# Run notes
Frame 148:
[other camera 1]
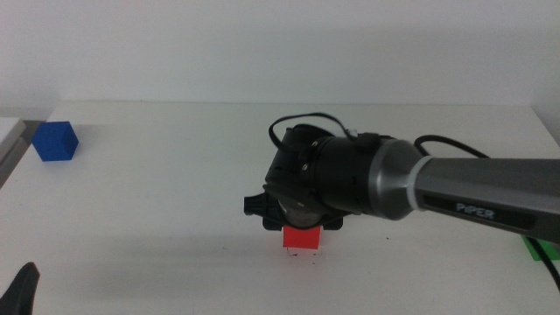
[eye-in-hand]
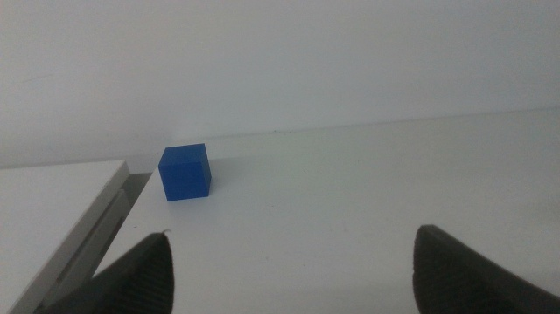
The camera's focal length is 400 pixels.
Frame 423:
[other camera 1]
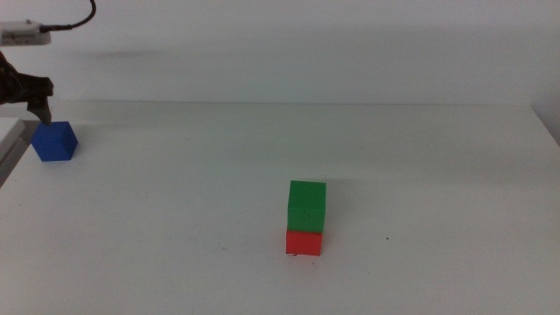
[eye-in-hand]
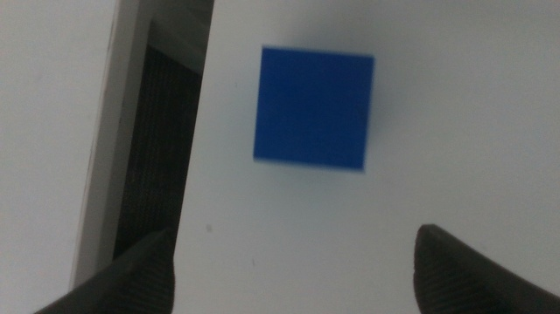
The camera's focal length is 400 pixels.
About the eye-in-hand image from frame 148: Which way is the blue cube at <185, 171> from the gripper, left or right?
left
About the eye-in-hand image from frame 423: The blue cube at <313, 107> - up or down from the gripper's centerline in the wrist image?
up
